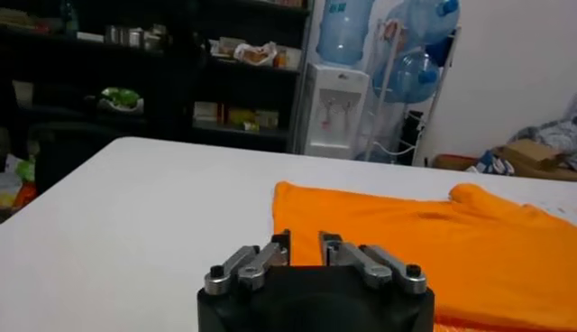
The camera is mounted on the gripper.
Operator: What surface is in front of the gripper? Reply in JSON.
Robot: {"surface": "table", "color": "white"}
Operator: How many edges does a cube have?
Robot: Twelve edges
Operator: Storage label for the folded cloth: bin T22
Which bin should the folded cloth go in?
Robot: The folded cloth should go in bin T22.
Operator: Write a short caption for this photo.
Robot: A robot gripper reaches toward a bright cloth on a table, with shelves and a water dispenser behind.
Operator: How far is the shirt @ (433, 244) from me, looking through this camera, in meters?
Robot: 0.40
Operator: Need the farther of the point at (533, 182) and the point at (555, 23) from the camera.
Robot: point at (555, 23)
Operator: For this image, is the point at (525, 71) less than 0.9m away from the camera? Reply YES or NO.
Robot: NO
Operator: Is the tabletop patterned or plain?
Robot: The tabletop is plain, with no obvious pattern.
